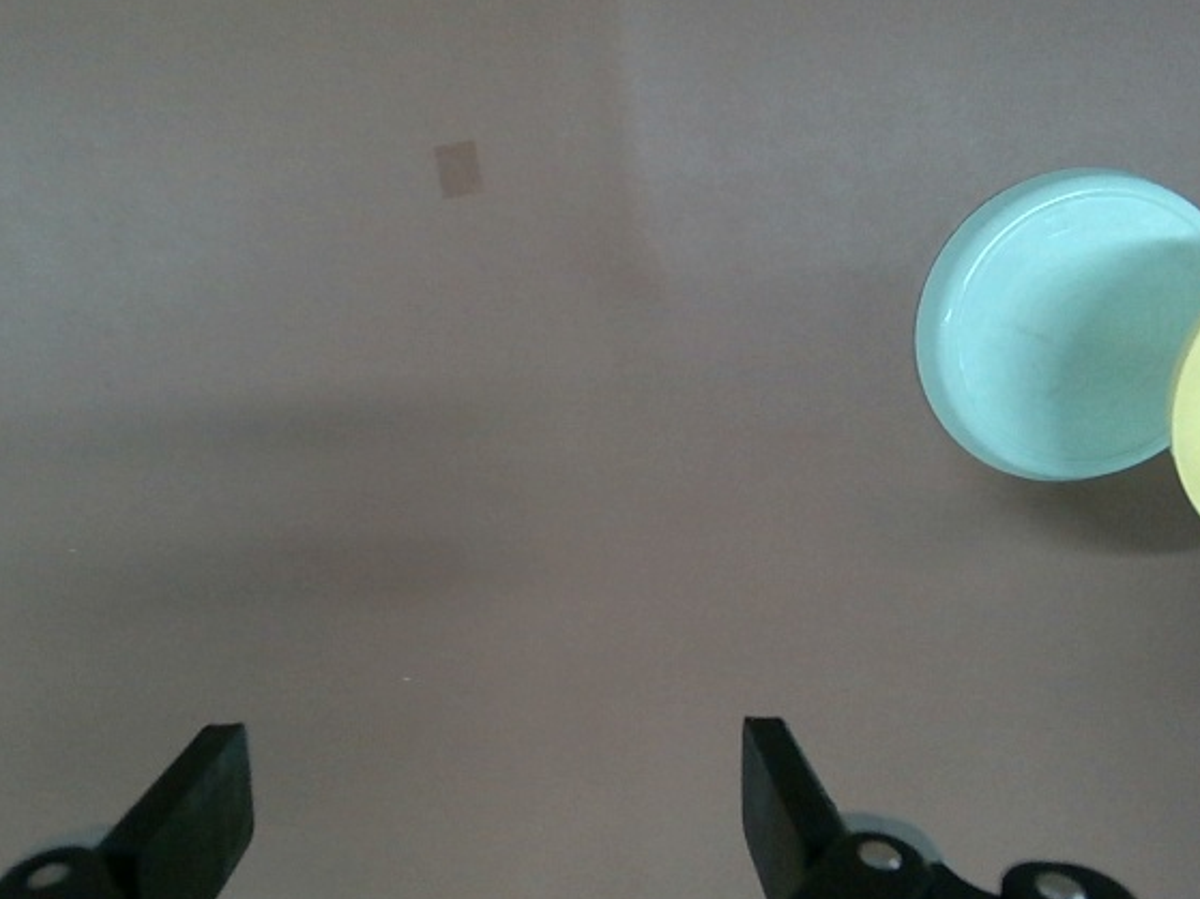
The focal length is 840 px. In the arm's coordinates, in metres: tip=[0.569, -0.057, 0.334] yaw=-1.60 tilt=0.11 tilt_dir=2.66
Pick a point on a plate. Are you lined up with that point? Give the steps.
Plate: pixel (1067, 295)
Where the gripper would land: (562, 419)
Error right in the picture ≈ 0.282 m
Error up in the picture ≈ 0.069 m
Picture right, in the arm's axes = (cos(yaw), sin(yaw)) = (cos(-1.60), sin(-1.60)) = (-0.029, -1.000)
Picture up, in the arm's axes = (-sin(yaw), cos(yaw)) = (1.000, -0.029)
Move = error right × picture right + error up × picture up = 0.282 × (-0.029, -1.000) + 0.069 × (1.000, -0.029) = (0.061, -0.284) m
New position = tip + move = (0.569, -0.057) + (0.061, -0.284) = (0.630, -0.341) m
Length of the move = √(0.061² + (-0.284)²) = 0.290 m
Lined up (within 0.02 m)? 0.290 ≥ 0.02, so no
